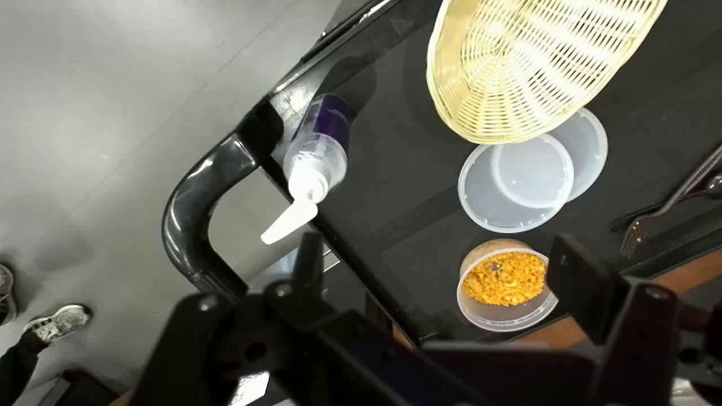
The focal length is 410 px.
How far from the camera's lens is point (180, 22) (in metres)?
1.148

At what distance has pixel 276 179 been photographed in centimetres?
46.9

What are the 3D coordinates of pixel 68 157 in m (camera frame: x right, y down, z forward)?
(-0.931, -0.146, 1.316)

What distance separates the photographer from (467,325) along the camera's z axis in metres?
0.567

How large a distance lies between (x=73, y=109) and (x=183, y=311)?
1447 mm

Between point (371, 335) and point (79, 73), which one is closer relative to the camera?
point (371, 335)

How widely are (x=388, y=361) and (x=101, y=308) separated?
6.100 ft

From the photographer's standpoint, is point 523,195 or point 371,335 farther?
point 523,195

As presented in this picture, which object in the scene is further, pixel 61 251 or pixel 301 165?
pixel 61 251

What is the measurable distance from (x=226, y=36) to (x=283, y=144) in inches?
34.36

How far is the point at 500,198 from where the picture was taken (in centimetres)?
46.6

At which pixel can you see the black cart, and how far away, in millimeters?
[406,247], 511 millimeters

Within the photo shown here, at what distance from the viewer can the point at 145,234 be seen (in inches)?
56.94

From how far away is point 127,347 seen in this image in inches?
66.56

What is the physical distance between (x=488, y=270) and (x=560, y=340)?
151mm

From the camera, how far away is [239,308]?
111 mm

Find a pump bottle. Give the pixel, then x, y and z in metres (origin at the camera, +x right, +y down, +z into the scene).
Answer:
[321,138], at (-0.029, -0.047, 0.300)

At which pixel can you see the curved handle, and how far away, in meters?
(186, 226), 0.385 meters

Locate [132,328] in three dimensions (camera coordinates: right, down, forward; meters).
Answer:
(-0.910, 0.497, 1.644)

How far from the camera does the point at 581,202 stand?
1.553ft
